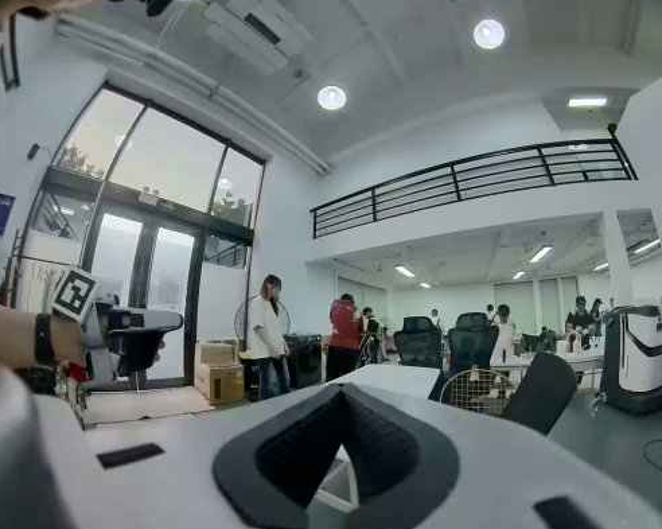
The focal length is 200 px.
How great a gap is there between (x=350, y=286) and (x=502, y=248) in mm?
4060

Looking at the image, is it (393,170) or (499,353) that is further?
(393,170)

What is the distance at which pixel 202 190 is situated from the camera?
3.290 metres

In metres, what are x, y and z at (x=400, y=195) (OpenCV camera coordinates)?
(1.297, -1.316, 3.641)

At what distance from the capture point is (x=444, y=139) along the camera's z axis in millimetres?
3315

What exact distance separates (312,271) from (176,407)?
3.652 meters

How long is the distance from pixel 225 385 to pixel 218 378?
13.4 cm

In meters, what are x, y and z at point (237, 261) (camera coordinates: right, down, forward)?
(-1.806, -0.071, 3.736)

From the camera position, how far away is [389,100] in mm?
3794

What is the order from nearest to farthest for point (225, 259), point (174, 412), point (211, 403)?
point (174, 412) → point (211, 403) → point (225, 259)

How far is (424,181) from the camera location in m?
3.340

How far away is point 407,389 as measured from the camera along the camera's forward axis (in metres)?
0.948

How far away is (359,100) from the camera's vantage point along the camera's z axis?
154.23 inches

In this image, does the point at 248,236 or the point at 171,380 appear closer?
the point at 171,380

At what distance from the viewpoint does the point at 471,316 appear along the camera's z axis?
63.79 inches

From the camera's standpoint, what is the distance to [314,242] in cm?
459.9

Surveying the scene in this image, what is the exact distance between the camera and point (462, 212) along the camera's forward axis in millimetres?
2727

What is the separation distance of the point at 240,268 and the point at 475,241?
4.566 m

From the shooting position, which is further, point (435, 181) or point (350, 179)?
point (350, 179)

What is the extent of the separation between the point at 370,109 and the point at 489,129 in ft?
8.479

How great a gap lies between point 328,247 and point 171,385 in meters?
3.786

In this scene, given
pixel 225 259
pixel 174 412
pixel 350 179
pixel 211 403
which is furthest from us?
pixel 350 179

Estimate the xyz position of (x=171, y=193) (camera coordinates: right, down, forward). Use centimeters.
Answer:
(-265.5, -123.6, 284.6)
